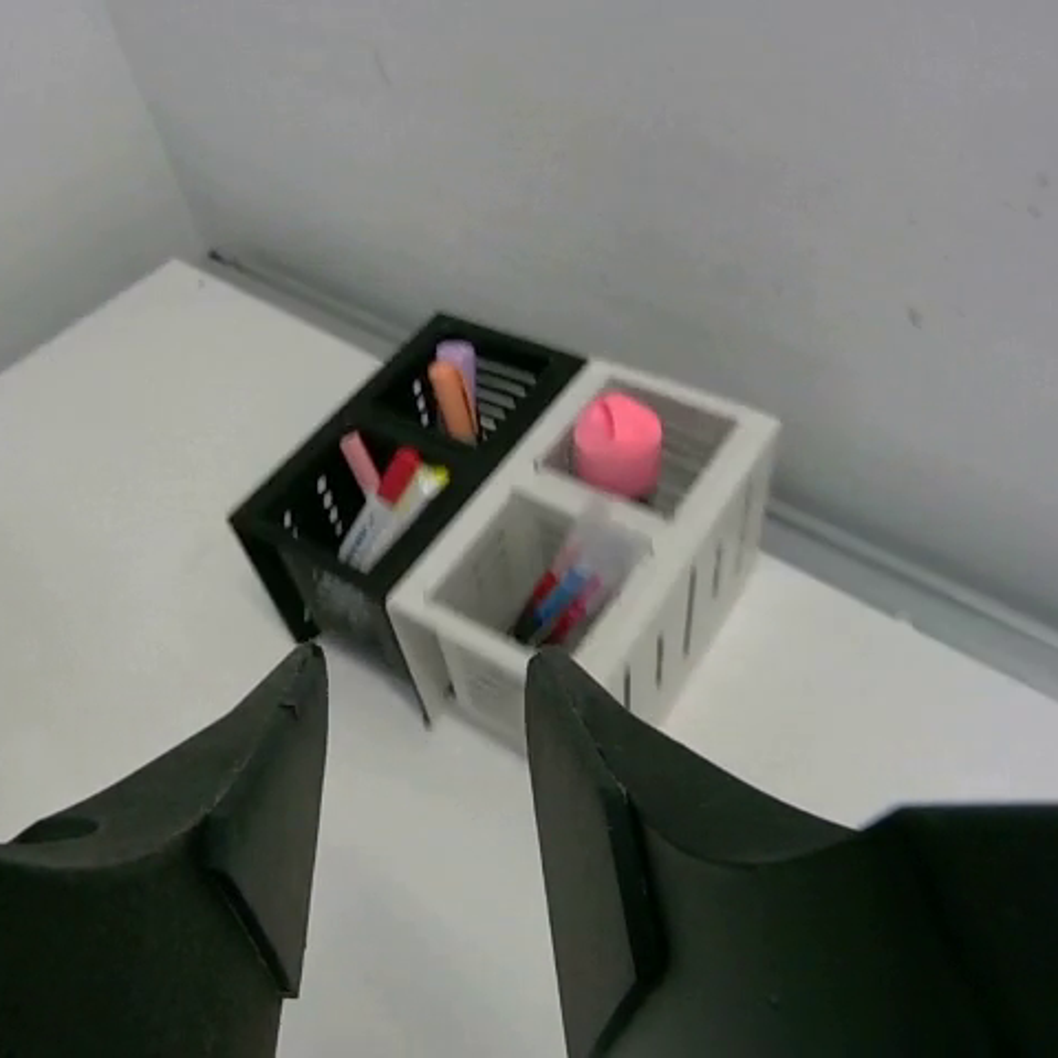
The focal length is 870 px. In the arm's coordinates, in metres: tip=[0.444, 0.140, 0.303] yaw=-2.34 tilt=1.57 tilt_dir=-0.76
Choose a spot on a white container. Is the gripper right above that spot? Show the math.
White container: at (455, 607)
Spot straight below the gripper: (553, 1042)
Error right in the picture ≈ -0.027 m
Error up in the picture ≈ 0.170 m
Picture right, in the arm's axes = (cos(yaw), sin(yaw)) = (cos(-2.34), sin(-2.34)) = (-0.696, -0.718)
Picture up, in the arm's axes = (-sin(yaw), cos(yaw)) = (0.718, -0.696)
Move = error right · picture right + error up · picture up = -0.027 · (-0.696, -0.718) + 0.170 · (0.718, -0.696) = (0.141, -0.099) m
New position = tip + move = (0.444, 0.140) + (0.141, -0.099) = (0.585, 0.041) m
Distance to move = √(0.141² + (-0.099)²) = 0.172 m
Lined up (within 0.02 m)? 0.172 ≥ 0.02, so no
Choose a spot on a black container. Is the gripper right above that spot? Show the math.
Black container: at (292, 523)
Spot straight below the gripper: (553, 1042)
Error right in the picture ≈ -0.114 m
Error up in the picture ≈ 0.233 m
Picture right, in the arm's axes = (cos(yaw), sin(yaw)) = (cos(-2.34), sin(-2.34)) = (-0.696, -0.718)
Picture up, in the arm's axes = (-sin(yaw), cos(yaw)) = (0.718, -0.696)
Move = error right · picture right + error up · picture up = -0.114 · (-0.696, -0.718) + 0.233 · (0.718, -0.696) = (0.247, -0.080) m
New position = tip + move = (0.444, 0.140) + (0.247, -0.080) = (0.691, 0.060) m
Distance to move = √(0.247² + (-0.080)²) = 0.260 m
Lined up (within 0.02 m)? 0.260 ≥ 0.02, so no
